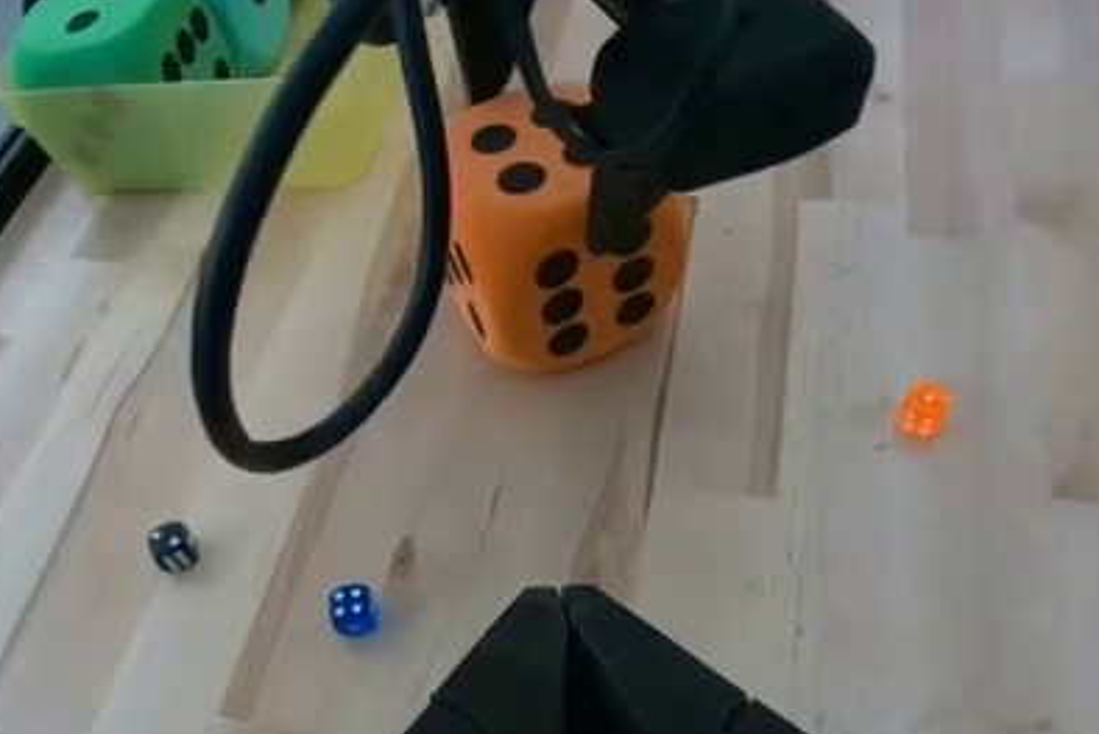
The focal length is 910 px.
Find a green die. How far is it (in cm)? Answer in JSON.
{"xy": [121, 29], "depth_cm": 41.3}
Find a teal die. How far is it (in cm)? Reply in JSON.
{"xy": [252, 9], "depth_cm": 47.8}
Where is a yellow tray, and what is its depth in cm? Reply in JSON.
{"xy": [152, 135], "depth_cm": 43.9}
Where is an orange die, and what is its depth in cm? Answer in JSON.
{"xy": [921, 420], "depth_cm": 31.7}
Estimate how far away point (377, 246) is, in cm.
42.3
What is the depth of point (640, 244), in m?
0.315
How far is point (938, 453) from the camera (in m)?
0.316
